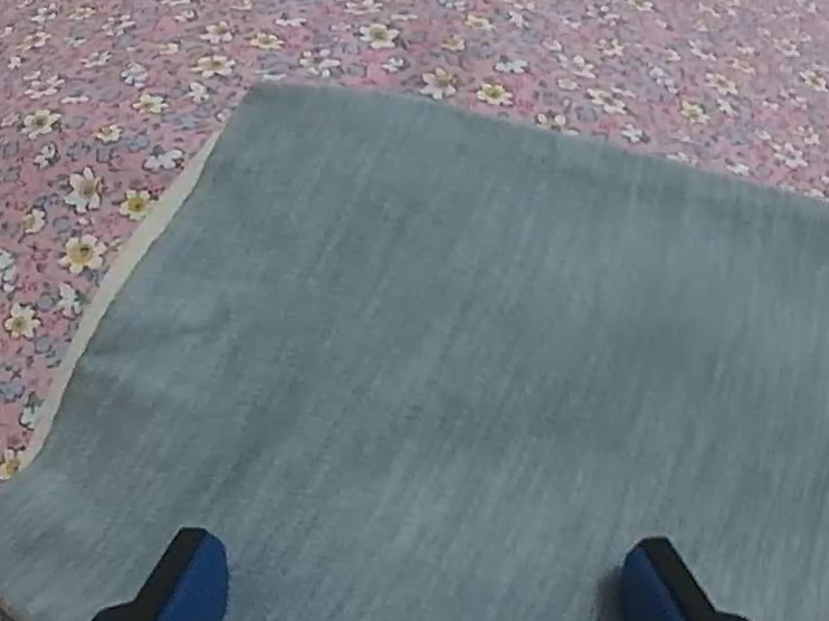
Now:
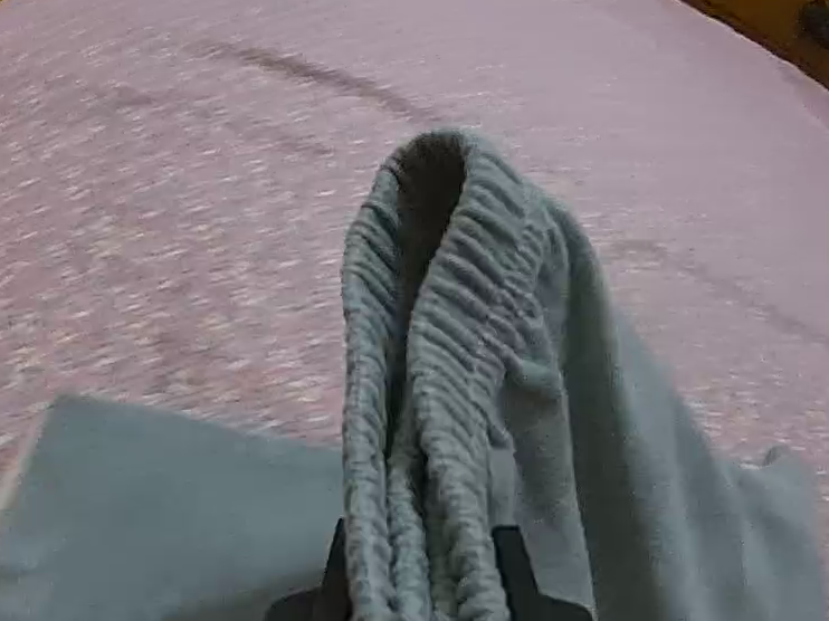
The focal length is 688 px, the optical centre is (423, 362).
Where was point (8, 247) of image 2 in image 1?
out of view
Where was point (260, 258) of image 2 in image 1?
out of view
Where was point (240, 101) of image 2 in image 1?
out of view
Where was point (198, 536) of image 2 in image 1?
[465, 274]
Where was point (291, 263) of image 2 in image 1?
out of view
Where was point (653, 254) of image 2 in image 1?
out of view
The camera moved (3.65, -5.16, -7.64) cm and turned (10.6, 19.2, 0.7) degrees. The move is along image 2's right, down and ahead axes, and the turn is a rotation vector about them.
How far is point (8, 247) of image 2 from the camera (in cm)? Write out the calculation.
Match in image 1: out of view, so can't triangulate
Depth ≈ 27.0 cm
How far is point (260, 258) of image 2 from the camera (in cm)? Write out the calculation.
Match in image 1: out of view, so can't triangulate
Depth ≈ 32.3 cm
